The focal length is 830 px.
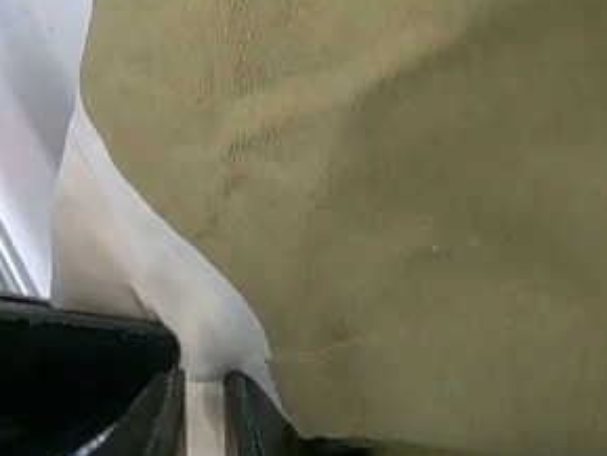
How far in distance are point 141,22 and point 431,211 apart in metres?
0.048

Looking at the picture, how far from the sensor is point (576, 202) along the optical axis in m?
0.071

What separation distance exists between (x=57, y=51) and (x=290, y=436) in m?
0.099

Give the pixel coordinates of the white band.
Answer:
[156, 259]

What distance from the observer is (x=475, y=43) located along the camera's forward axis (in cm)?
7.1

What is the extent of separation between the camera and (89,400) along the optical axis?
6.33 inches

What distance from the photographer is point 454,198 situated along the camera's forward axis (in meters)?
0.082

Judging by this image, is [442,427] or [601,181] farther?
[442,427]

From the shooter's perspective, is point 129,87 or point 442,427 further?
point 129,87

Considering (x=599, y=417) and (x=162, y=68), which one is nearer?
(x=599, y=417)

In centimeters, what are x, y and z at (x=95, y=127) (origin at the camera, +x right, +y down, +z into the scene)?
(-3.2, -1.6, 12.6)

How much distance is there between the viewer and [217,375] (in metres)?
0.155

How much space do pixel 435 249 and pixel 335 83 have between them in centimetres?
2.0

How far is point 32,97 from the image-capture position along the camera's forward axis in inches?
7.73

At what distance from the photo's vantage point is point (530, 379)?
80 millimetres

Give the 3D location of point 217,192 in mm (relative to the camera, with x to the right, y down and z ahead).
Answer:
(-12, -5, 113)

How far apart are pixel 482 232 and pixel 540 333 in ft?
0.035

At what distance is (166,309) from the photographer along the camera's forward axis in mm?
159
